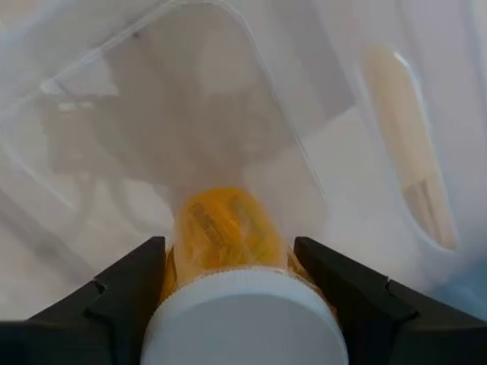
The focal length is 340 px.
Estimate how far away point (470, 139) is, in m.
0.150
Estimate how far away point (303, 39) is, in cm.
12.5
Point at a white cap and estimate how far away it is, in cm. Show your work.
Pixel: (244, 325)
Edges: (148, 323), (337, 323)
Span in pixels = 337 − 148 = 189 px
Physical span ≈ 3.9 cm
Depth = focal length × physical span / span in pixels = 340 × 3.9 / 189 = 7.0 cm
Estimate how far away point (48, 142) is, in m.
0.129
